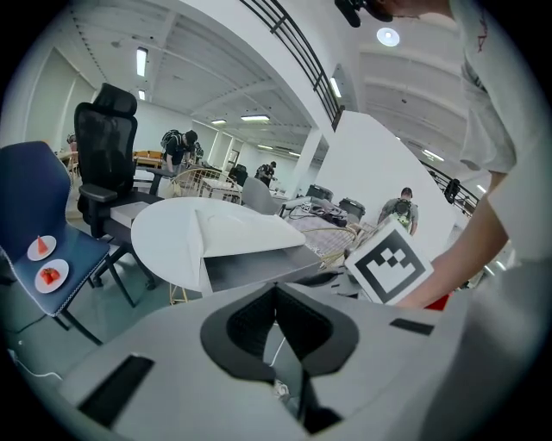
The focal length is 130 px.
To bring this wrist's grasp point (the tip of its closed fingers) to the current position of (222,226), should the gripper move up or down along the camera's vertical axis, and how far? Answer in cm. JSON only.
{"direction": "up", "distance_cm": 4.4}

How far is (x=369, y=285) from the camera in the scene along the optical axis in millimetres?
100

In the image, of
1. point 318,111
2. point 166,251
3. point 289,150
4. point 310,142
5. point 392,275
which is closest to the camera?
point 392,275

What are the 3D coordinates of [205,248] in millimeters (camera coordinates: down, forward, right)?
(39, 173, -101)

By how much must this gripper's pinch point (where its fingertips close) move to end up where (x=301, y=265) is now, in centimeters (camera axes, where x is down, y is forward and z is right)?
(6.3, 21.7, 5.8)

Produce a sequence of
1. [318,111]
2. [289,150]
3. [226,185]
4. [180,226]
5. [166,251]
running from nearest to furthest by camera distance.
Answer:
1. [166,251]
2. [180,226]
3. [226,185]
4. [318,111]
5. [289,150]

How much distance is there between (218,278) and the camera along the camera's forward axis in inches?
8.12

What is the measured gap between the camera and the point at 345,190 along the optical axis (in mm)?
3229

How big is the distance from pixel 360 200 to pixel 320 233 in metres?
2.649

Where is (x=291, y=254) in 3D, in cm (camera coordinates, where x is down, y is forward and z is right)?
(8.9, 34.1, 4.0)

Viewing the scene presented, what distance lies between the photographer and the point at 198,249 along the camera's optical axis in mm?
169

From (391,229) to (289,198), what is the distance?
3.109 metres

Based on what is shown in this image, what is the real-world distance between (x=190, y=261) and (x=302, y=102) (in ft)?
9.263

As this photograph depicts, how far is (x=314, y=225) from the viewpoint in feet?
3.987

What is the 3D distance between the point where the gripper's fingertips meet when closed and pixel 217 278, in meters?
0.153

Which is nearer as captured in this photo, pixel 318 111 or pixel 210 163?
pixel 318 111

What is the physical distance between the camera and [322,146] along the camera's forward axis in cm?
376.7

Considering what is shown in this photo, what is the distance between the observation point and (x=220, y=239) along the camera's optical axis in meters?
0.206

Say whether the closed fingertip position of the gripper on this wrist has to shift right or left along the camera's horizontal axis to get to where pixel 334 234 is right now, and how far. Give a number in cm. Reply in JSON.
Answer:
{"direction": "right", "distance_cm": 52.0}

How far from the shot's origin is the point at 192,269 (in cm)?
20.5

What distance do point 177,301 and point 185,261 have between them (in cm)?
72.4

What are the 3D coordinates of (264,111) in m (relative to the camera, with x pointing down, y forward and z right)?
(-3.132, 3.061, -0.337)

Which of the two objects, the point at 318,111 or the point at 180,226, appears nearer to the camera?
the point at 180,226

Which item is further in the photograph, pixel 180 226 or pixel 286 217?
pixel 286 217

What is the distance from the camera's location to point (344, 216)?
4.226 ft

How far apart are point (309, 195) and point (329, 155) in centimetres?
154.0

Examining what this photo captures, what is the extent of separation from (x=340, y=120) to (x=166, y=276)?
15.748ft
